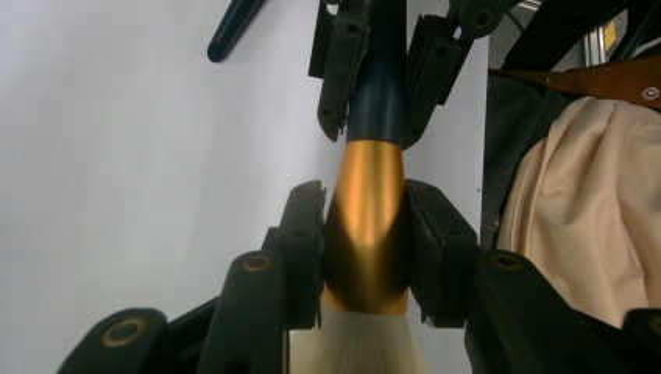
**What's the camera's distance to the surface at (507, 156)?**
0.281 m

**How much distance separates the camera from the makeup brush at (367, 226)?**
0.076 m

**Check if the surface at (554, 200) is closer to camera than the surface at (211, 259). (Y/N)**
N

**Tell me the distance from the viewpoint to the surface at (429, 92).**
0.096 m

